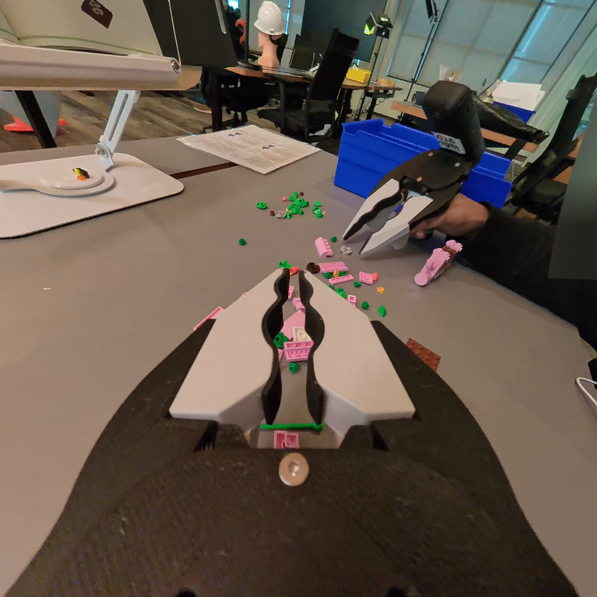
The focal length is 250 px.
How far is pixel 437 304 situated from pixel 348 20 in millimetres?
6623

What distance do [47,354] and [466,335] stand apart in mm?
369

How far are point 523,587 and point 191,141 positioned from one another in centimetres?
66.5

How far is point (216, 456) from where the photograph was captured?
5.2 centimetres

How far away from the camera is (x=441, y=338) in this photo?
0.852ft

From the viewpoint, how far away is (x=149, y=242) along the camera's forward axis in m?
0.280

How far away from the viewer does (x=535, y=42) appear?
4404 mm

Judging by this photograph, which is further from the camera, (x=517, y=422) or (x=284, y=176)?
(x=284, y=176)

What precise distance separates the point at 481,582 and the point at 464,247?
0.403 meters

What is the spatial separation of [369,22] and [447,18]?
3.589 meters

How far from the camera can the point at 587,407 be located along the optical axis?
0.231 meters

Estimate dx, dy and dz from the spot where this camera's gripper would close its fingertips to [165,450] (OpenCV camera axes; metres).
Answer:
(-0.030, 0.049, -0.096)

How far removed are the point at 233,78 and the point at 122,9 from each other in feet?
7.804

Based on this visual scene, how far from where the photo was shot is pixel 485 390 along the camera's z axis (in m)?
0.223

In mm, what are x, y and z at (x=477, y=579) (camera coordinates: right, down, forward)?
(27, 43, 38)

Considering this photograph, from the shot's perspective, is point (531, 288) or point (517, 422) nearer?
point (517, 422)

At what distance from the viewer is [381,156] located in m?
0.425

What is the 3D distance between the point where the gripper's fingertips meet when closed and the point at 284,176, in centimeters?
40.8

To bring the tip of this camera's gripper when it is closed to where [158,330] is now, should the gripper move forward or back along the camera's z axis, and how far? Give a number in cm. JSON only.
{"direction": "forward", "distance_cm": 5.3}

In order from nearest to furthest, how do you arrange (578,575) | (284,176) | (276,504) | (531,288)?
(276,504)
(578,575)
(531,288)
(284,176)

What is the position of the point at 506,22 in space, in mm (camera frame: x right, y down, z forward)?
(3728, -4955, 4493)

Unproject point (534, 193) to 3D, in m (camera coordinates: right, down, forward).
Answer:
(1.505, -0.669, 1.596)

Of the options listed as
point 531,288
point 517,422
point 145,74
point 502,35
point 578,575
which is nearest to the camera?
point 578,575

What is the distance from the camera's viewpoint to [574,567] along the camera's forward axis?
5.77 inches

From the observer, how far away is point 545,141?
12.094 ft

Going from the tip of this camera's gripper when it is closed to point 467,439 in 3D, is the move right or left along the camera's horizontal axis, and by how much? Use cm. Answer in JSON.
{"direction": "right", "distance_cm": 4.0}

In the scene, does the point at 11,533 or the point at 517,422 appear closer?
the point at 11,533
